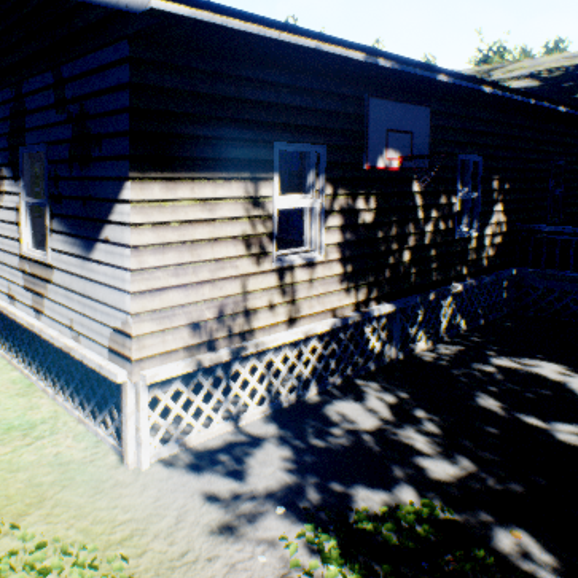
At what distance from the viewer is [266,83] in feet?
19.7

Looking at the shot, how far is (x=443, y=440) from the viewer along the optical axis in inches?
265

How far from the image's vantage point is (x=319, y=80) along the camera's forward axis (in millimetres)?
6724

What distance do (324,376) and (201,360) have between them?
2.63 metres

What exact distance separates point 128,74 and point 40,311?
381 cm

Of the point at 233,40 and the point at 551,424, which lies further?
the point at 551,424

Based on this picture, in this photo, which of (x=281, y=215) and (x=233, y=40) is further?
(x=281, y=215)

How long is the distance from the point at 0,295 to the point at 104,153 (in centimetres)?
432

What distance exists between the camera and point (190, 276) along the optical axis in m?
5.63

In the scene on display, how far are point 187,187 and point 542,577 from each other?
179 inches

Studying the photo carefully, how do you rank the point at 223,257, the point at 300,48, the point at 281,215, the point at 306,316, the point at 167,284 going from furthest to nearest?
the point at 281,215 → the point at 306,316 → the point at 223,257 → the point at 167,284 → the point at 300,48

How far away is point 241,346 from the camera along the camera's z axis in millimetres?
6300

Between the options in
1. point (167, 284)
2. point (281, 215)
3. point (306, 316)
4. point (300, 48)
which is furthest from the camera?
point (281, 215)

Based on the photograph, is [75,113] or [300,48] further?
[75,113]

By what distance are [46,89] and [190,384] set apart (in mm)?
4127

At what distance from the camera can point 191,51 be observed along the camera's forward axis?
5.12m

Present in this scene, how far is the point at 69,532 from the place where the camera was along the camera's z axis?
4.58 meters

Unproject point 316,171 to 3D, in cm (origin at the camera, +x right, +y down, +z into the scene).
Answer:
(36, -168, 713)

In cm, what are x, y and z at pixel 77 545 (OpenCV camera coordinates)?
(-182, 215, 444)

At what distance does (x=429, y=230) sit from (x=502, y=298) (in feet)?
13.3

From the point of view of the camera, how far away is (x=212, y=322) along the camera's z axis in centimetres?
600

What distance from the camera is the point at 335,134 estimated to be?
7151 mm

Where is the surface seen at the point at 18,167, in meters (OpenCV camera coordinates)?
(-4.00, -1.78, 6.87)
